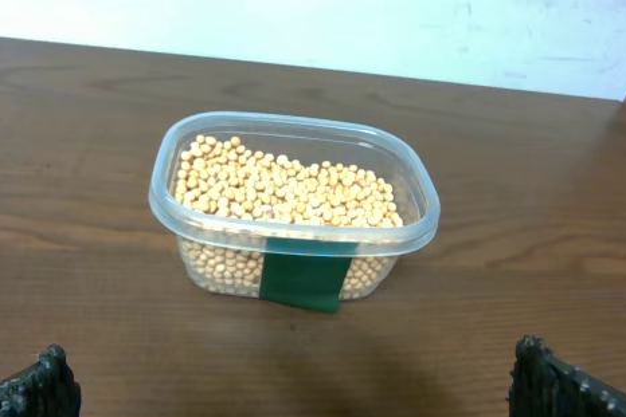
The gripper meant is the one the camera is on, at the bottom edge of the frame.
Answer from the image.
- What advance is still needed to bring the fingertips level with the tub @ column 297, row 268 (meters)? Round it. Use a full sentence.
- The forward offset of the tub @ column 297, row 268 from the gripper's fingertips along the tool axis is 0.14m.
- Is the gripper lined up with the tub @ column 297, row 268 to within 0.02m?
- No.
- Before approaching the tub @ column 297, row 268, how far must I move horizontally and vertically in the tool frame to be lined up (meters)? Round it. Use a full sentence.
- To line the gripper up with the tub @ column 297, row 268 in its own frame, it should move 0.01m to the right and 0.04m down.
